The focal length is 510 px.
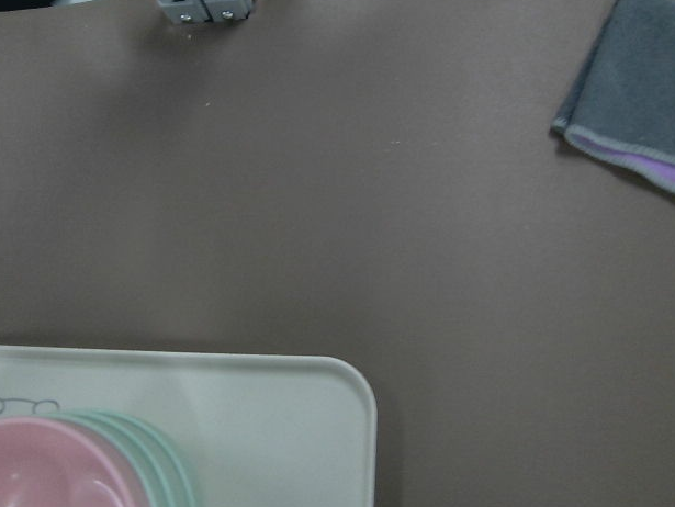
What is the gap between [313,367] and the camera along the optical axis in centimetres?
32.7

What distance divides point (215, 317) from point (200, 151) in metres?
0.12

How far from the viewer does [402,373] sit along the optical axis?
0.32 m

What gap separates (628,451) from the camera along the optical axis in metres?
0.30

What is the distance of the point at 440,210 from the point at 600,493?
195mm

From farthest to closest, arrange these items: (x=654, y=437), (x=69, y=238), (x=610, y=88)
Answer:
(x=69, y=238), (x=610, y=88), (x=654, y=437)

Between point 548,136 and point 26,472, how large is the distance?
37.1cm

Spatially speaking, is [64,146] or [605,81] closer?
[605,81]

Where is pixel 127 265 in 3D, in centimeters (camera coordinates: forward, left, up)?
(36.4, 15.0, -0.8)

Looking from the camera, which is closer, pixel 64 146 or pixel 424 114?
pixel 424 114

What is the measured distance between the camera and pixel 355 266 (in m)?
0.34

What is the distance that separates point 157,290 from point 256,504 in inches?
6.15

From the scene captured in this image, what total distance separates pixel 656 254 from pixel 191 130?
1.083ft

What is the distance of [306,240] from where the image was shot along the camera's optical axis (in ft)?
1.15

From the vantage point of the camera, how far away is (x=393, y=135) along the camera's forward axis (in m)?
0.36

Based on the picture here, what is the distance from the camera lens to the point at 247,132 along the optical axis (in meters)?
0.37

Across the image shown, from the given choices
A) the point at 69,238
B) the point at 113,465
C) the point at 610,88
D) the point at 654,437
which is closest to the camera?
the point at 113,465

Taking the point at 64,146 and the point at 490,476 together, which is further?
the point at 64,146

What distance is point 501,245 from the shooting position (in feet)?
1.09

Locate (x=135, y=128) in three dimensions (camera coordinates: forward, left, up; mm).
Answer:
(388, 154, 95)

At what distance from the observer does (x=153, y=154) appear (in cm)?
38.1

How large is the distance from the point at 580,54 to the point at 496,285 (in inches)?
6.89

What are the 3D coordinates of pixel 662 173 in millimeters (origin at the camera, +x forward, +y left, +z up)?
(321, -207, 51)
